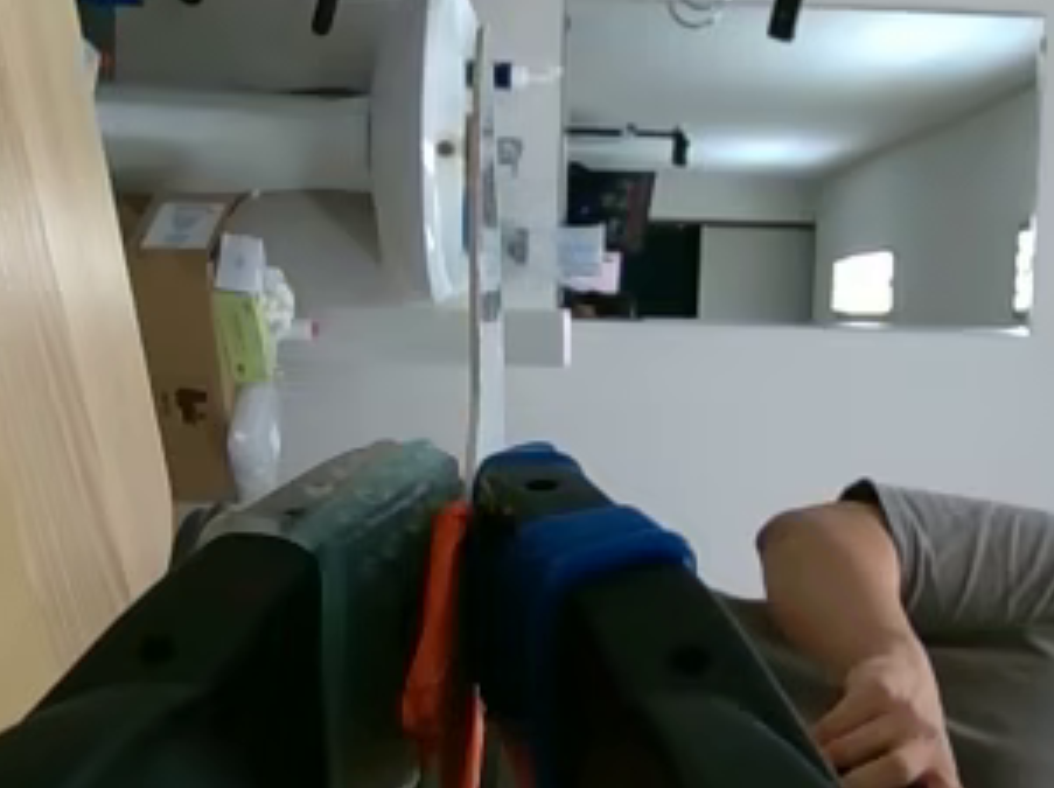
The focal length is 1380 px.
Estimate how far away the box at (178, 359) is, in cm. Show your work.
Real span ≈ 48.9 cm
Opposite edges: (178, 197), (178, 502)
Span in pixels = 502 − 197 = 305 px
Distance from the camera = focal length × real span ÷ span in pixels = 1380 × 48.9 ÷ 305 = 221.3 cm
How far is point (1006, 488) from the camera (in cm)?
256.6
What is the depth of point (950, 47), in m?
2.49
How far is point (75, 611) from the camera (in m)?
0.52
